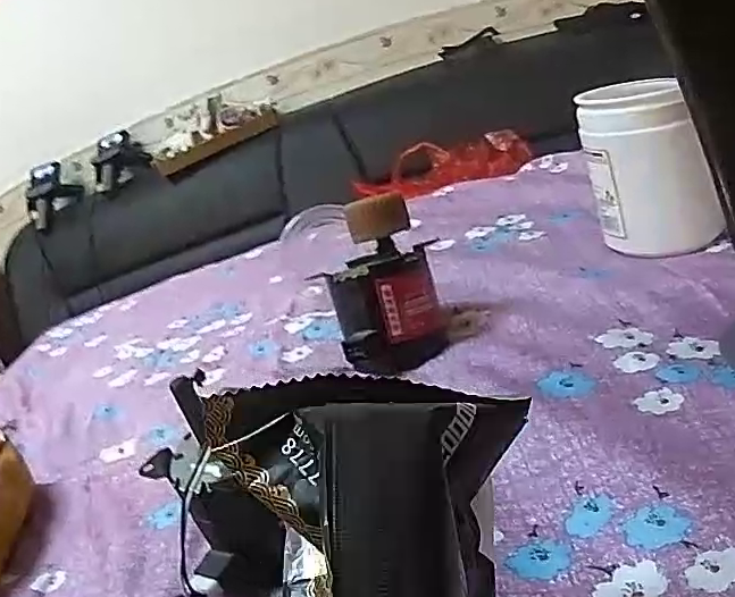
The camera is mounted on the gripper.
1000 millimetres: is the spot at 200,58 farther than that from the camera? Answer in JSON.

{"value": true}

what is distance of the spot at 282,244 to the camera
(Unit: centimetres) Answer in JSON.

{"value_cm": 74.5}

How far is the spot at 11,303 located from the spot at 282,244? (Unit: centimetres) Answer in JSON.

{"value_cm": 125.1}

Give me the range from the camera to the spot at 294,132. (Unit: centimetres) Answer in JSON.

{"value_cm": 157.3}

